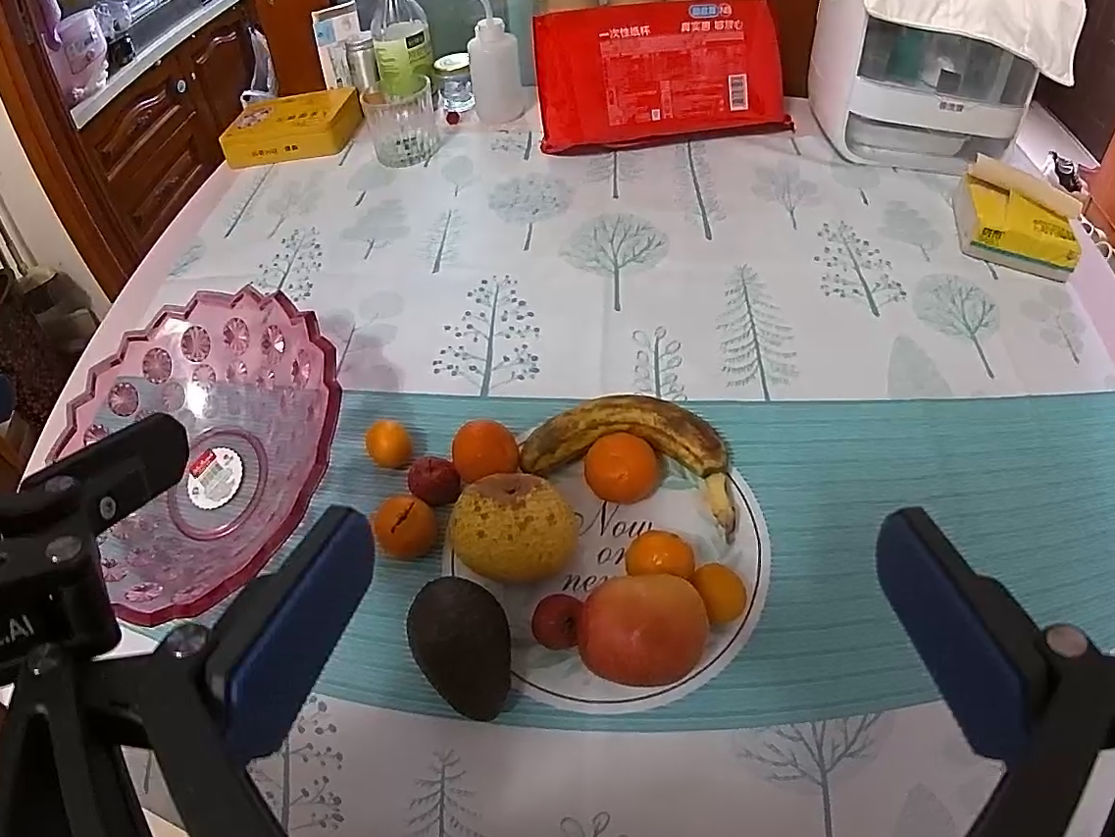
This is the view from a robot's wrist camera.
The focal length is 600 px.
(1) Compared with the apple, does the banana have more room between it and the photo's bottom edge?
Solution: yes
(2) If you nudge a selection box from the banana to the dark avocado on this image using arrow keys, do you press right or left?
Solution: left
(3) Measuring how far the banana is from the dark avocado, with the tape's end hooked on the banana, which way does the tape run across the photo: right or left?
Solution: left
